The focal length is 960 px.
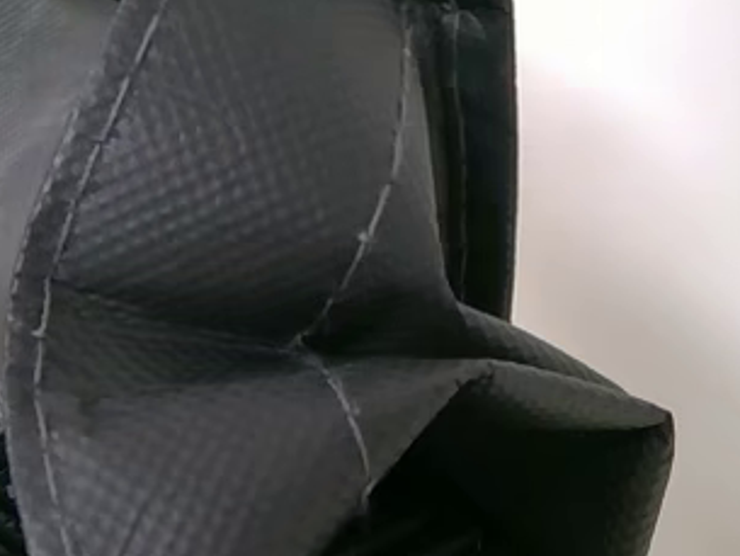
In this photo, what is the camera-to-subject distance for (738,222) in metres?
0.295

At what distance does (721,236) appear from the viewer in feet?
0.988

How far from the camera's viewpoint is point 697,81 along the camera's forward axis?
290 mm

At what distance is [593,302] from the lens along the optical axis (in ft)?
1.166

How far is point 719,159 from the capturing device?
11.54 inches

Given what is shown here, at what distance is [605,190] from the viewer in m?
0.334

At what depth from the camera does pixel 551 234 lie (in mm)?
362

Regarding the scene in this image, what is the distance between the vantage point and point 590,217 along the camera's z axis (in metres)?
0.343
